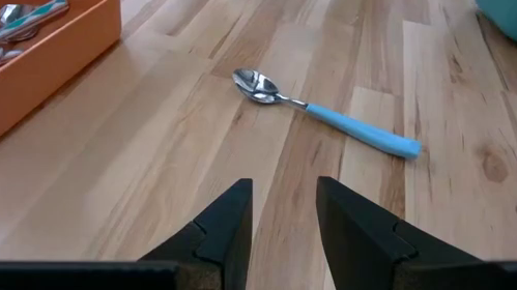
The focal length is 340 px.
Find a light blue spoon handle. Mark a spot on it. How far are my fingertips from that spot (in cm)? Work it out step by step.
Where the fingertips would meet: at (289, 194), depth ≈ 11.0 cm
Light blue spoon handle: at (395, 144), depth ≈ 24.1 cm
Forward = object depth - fingertip depth = 24.1 - 11.0 = 13.1 cm
Right of the fingertips ≈ 8.8 cm
Down from the fingertips ≈ -1.3 cm
Straight-line distance = sqrt(forward^2 + right^2 + down^2) = sqrt(13.1^2 + 8.8^2 + (-1.3)^2) = 15.8 cm
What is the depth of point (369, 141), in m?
0.248
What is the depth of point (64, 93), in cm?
26.9
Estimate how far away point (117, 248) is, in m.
0.187
